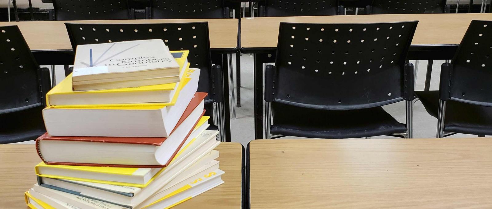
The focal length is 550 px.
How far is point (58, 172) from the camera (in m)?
0.83
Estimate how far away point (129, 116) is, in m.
0.78
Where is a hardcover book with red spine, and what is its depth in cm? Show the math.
Location: (115, 146)
Edges: (43, 159), (207, 126)
Size in pixels = √((207 − 43)² + (159 − 126)²) = 167 px
Real size ≈ 24.4 cm
Distance = focal length × real size ÷ size in pixels = 550 × 24.4 ÷ 167 = 80.4 cm
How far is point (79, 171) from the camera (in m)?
0.82
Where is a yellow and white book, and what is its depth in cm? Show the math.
Location: (122, 117)
Edges: (47, 129), (189, 102)
Size in pixels = √((189 − 47)² + (129 − 102)²) = 145 px
Real size ≈ 20.4 cm
Distance = focal length × real size ÷ size in pixels = 550 × 20.4 ÷ 145 = 77.4 cm
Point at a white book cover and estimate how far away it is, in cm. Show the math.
Location: (122, 58)
Edges: (75, 61), (171, 55)
Size in pixels = √((171 − 75)² + (61 − 55)²) = 96 px
Real size ≈ 14.5 cm
Distance = focal length × real size ÷ size in pixels = 550 × 14.5 ÷ 96 = 83.1 cm
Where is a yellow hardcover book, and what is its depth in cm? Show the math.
Location: (111, 171)
Edges: (37, 175), (194, 141)
Size in pixels = √((194 − 37)² + (175 − 141)²) = 161 px
Real size ≈ 23.3 cm
Distance = focal length × real size ÷ size in pixels = 550 × 23.3 ÷ 161 = 79.6 cm
